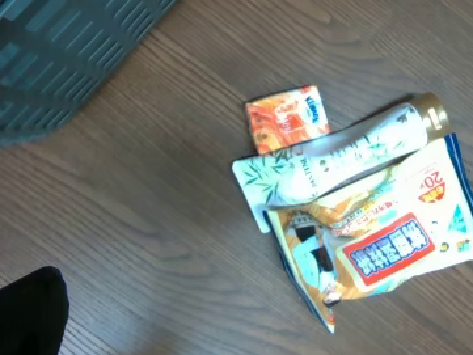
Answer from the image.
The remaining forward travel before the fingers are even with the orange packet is 0.315 m.
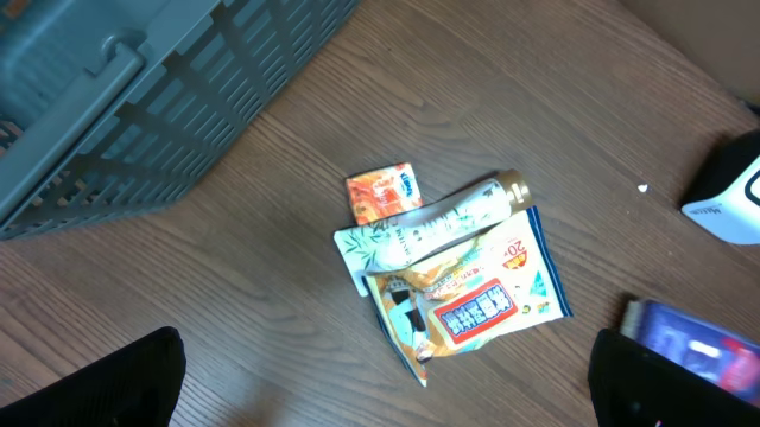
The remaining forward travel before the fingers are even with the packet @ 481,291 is 0.268 m.
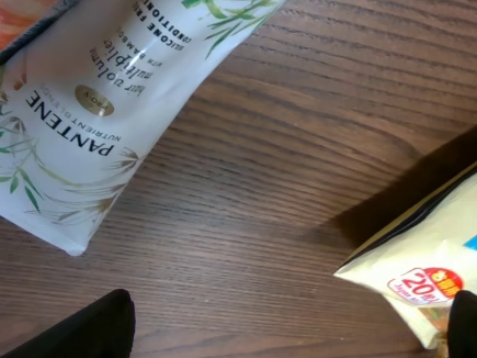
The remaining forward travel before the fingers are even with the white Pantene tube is 0.047 m.
